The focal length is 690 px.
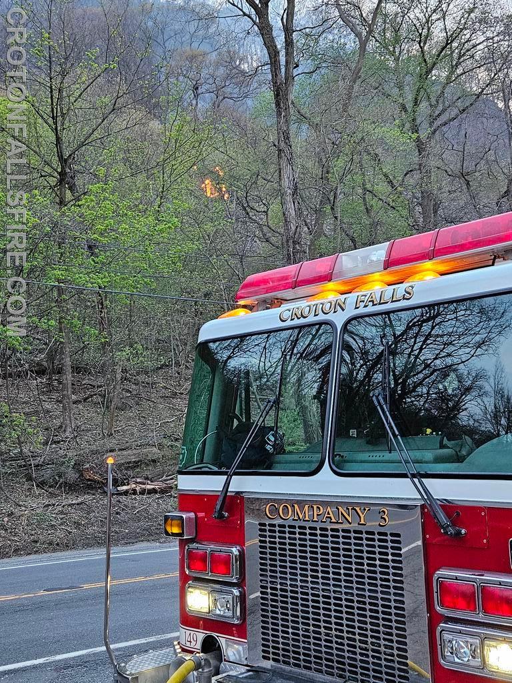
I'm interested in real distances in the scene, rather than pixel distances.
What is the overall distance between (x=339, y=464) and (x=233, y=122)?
954 inches

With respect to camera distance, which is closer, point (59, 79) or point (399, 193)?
point (59, 79)

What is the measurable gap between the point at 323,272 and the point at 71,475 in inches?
581

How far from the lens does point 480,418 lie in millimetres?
3199

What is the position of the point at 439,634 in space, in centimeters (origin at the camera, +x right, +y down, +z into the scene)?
(81, 130, 304)

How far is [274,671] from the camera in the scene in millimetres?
3678

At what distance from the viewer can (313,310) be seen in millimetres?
3967

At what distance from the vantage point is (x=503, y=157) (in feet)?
82.0

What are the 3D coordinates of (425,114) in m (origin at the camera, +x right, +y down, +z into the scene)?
(6.29, -8.41, 25.48)

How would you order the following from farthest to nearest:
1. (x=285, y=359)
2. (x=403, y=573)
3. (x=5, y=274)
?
(x=5, y=274) → (x=285, y=359) → (x=403, y=573)

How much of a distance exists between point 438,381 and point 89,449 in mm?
17390

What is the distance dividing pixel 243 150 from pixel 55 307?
34.3 feet

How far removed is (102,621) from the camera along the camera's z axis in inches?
287

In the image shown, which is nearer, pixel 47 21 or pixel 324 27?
pixel 47 21

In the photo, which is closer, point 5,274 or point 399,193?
point 5,274

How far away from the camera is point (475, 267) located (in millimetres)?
3799

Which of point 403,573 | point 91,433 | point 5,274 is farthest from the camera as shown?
point 91,433

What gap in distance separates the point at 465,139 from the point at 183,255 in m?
10.9

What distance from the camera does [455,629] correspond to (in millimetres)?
2994

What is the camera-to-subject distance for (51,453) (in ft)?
61.9

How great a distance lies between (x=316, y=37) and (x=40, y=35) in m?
9.02

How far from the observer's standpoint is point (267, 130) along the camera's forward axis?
25.0 m

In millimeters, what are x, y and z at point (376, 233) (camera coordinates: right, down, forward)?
(4214, -3794, 24094)
